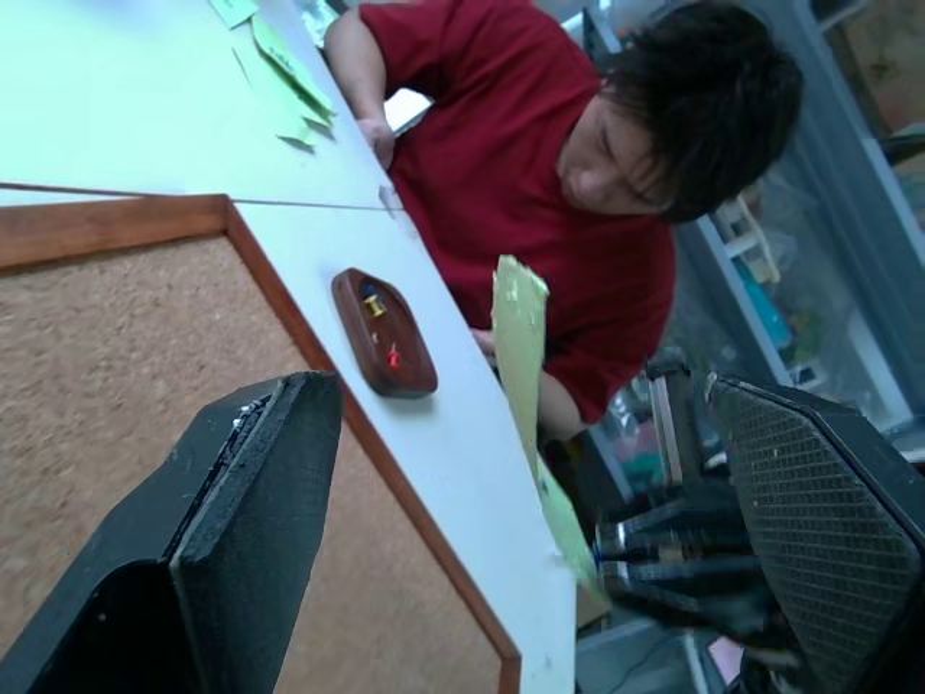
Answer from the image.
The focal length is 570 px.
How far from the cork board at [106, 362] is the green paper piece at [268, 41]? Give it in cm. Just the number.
41.7
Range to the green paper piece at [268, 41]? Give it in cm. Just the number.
48.7
